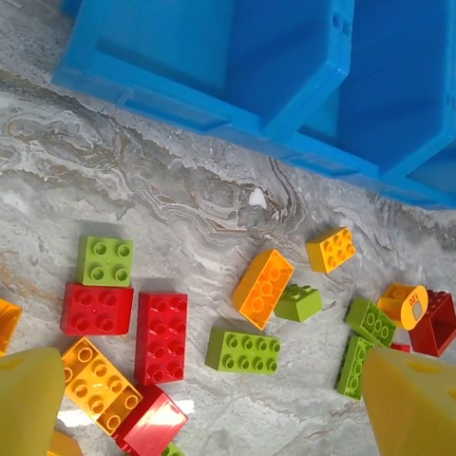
(1) Suppose this picture is shown in a mirrored, selfie-style preview. Does the wide lime brick at pixel (104, 256) appear on the left or right side of the orange brick at pixel (256, 296)?
a: left b: right
Solution: b: right
(2) True or false: from the camera, it is false that the narrow lime brick at pixel (233, 351) is right of the wide lime brick at pixel (104, 256)?
a: true b: false
Solution: b: false
